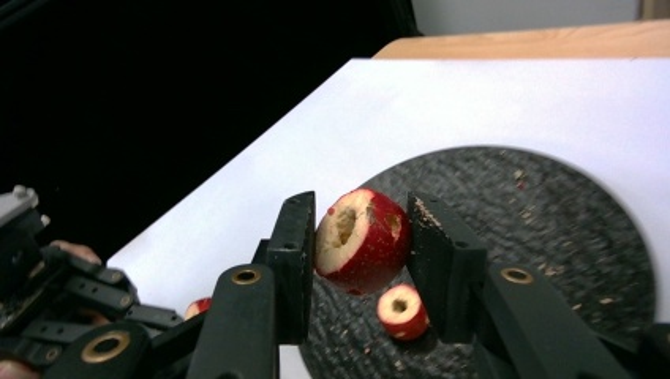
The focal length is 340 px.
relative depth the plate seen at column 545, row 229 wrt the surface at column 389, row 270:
11.1 cm
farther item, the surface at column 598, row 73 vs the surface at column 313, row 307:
the surface at column 598, row 73
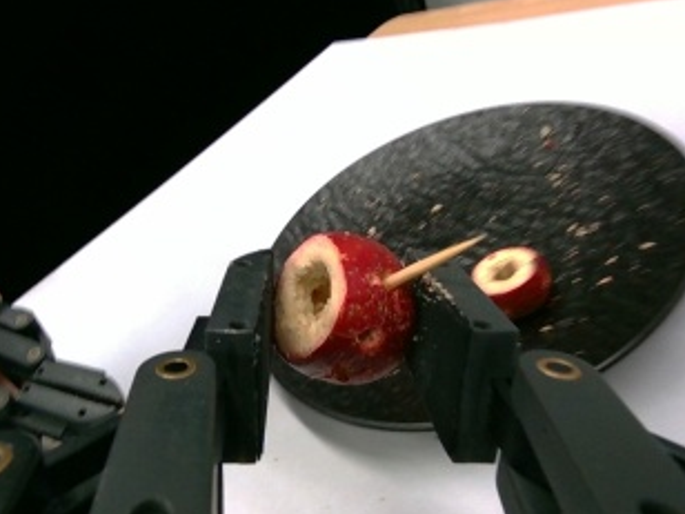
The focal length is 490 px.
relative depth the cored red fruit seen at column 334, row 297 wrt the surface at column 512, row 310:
-10.1 cm
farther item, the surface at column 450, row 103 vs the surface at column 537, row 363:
the surface at column 450, row 103
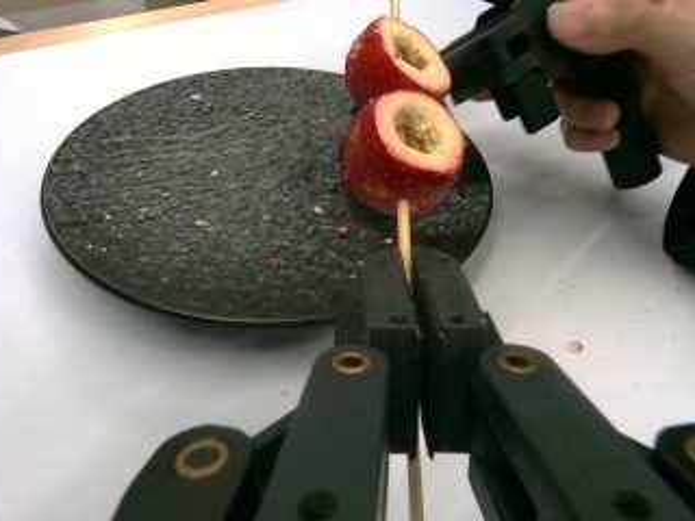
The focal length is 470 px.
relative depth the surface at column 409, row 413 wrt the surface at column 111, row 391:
-8.6 cm
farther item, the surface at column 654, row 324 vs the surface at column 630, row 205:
the surface at column 630, row 205
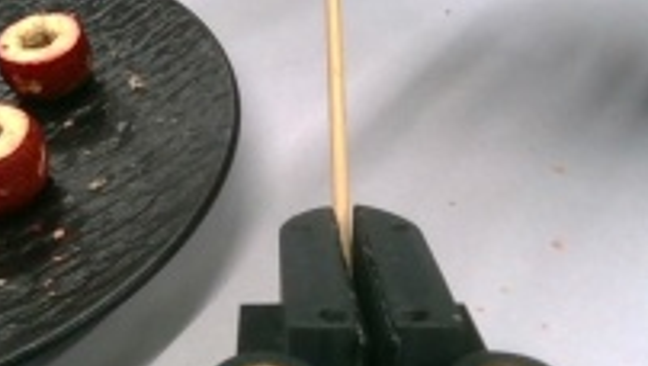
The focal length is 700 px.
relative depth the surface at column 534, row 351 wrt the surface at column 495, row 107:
-7.9 cm
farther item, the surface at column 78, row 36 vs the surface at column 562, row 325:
the surface at column 78, row 36
